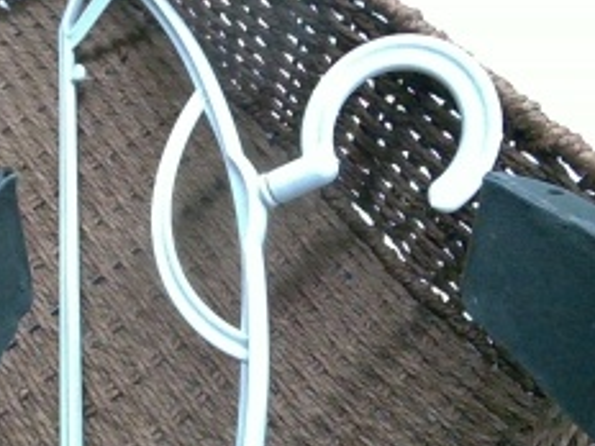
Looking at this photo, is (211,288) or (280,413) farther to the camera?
(211,288)

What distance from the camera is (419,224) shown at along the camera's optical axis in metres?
0.261

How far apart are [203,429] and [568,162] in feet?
0.550

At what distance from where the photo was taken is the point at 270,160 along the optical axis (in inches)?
11.84

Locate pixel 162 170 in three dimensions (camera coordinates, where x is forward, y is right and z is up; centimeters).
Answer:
(25.3, -6.3, 2.4)

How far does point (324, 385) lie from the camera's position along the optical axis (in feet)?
0.819

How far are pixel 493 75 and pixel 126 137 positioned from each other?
0.598ft

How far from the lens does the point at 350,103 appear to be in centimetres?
24.8

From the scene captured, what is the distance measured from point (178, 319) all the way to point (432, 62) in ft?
0.489

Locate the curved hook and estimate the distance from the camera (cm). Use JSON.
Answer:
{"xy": [409, 55], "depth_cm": 19.4}

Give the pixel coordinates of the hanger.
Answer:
[250,283]

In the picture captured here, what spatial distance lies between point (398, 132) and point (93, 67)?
17.9 cm

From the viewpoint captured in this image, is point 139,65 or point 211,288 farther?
point 139,65

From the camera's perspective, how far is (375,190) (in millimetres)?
269

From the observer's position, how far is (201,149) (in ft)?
0.972

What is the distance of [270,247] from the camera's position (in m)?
0.277

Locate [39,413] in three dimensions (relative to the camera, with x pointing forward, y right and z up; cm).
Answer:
(21.8, -10.9, -8.1)

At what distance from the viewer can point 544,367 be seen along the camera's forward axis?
0.293 feet

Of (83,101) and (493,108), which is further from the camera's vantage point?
(83,101)
